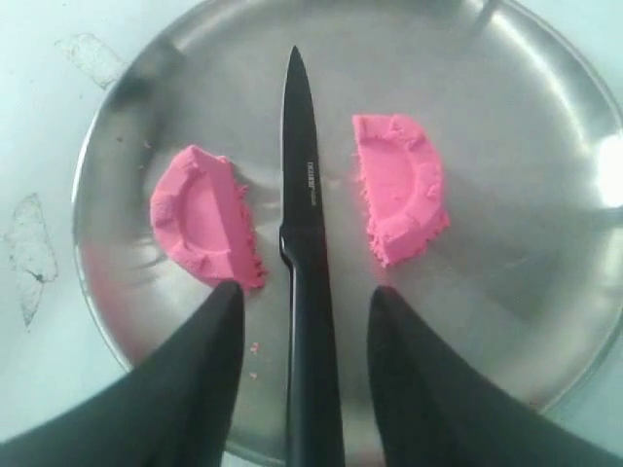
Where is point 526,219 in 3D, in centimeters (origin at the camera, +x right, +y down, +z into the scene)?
(10.0, 0.3, 22.4)

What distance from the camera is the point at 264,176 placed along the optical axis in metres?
0.251

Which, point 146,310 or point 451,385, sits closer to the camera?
point 451,385

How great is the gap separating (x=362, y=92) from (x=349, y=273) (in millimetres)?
105

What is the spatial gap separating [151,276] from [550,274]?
18.3cm

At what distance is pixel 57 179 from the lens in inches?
10.71

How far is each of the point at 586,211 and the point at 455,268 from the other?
0.214 ft

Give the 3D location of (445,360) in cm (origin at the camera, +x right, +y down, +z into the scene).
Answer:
(2.4, 2.7, 8.7)

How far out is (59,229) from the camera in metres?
0.258

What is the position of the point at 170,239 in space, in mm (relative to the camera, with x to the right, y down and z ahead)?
(-61, 12, 210)

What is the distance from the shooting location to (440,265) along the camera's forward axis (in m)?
0.221

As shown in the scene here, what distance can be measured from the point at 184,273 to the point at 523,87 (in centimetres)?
19.7

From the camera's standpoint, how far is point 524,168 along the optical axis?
23.5 cm

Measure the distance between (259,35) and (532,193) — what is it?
174 mm

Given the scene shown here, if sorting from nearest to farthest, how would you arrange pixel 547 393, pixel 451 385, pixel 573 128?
1. pixel 451 385
2. pixel 547 393
3. pixel 573 128

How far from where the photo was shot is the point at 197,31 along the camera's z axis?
28.6 cm

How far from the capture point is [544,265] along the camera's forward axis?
0.214 m

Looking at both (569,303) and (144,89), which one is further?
(144,89)

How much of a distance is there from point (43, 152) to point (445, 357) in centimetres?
27.1

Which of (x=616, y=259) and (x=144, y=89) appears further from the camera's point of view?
(x=144, y=89)

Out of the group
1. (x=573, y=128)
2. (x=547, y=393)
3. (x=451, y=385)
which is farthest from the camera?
(x=573, y=128)

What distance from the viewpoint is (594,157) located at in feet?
0.757

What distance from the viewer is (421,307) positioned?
0.213 metres
